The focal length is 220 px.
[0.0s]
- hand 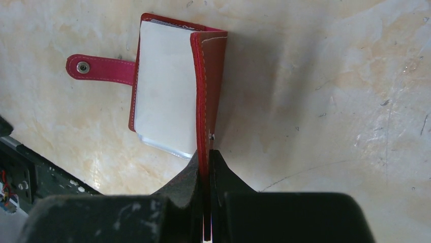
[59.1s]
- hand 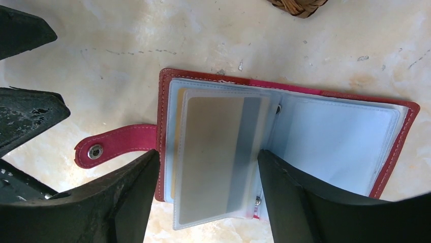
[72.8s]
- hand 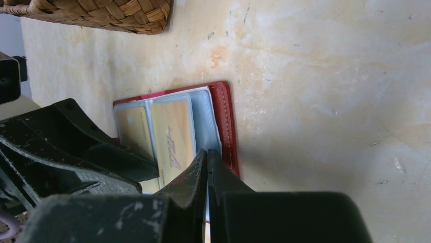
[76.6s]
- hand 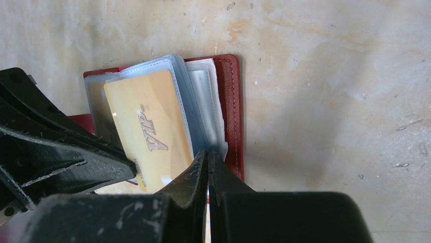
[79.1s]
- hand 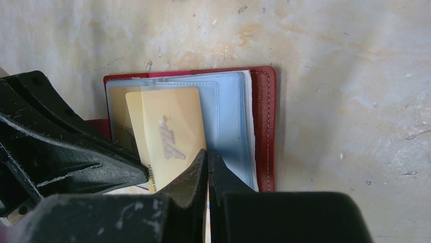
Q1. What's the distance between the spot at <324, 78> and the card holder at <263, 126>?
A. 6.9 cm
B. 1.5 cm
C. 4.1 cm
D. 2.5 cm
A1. C. 4.1 cm

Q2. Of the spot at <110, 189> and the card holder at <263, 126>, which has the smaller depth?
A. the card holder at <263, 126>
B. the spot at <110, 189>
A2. A. the card holder at <263, 126>

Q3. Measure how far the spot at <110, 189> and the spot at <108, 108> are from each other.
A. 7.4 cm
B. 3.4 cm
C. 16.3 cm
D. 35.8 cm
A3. A. 7.4 cm

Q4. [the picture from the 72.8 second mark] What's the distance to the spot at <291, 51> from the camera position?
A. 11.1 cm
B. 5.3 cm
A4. A. 11.1 cm

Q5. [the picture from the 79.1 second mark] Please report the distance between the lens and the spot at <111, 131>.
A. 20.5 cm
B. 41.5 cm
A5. A. 20.5 cm

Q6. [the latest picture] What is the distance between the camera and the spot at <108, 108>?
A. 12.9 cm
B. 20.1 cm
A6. B. 20.1 cm

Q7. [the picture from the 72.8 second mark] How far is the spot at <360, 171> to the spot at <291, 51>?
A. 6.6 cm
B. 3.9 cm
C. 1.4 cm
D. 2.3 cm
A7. A. 6.6 cm

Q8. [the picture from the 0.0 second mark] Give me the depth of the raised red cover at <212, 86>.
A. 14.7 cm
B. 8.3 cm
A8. A. 14.7 cm

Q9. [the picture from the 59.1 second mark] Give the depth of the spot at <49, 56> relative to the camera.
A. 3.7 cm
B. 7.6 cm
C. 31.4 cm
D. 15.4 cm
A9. D. 15.4 cm

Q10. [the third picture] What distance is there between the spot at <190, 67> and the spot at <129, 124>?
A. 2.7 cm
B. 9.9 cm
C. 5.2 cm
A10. B. 9.9 cm

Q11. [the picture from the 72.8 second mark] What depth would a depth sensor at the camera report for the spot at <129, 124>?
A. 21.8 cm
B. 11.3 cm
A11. A. 21.8 cm

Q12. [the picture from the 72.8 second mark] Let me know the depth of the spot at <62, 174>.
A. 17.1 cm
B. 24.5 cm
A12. A. 17.1 cm

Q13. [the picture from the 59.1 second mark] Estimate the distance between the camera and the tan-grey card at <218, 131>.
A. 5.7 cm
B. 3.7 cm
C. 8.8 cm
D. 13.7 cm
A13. D. 13.7 cm

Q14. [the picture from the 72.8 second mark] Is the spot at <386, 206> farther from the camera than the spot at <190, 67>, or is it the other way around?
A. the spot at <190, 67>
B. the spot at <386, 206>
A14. A. the spot at <190, 67>

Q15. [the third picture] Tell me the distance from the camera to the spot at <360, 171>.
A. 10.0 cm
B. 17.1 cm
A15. A. 10.0 cm

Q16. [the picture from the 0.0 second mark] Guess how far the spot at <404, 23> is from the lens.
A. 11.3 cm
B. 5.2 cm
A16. A. 11.3 cm

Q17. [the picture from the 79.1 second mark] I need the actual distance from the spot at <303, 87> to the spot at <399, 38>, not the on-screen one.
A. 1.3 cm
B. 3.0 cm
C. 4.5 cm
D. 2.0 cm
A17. C. 4.5 cm

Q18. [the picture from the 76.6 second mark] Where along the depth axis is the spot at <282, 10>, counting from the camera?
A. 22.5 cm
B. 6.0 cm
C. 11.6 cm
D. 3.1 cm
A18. C. 11.6 cm

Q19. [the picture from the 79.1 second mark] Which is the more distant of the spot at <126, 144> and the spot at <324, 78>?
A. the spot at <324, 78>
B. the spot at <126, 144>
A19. B. the spot at <126, 144>

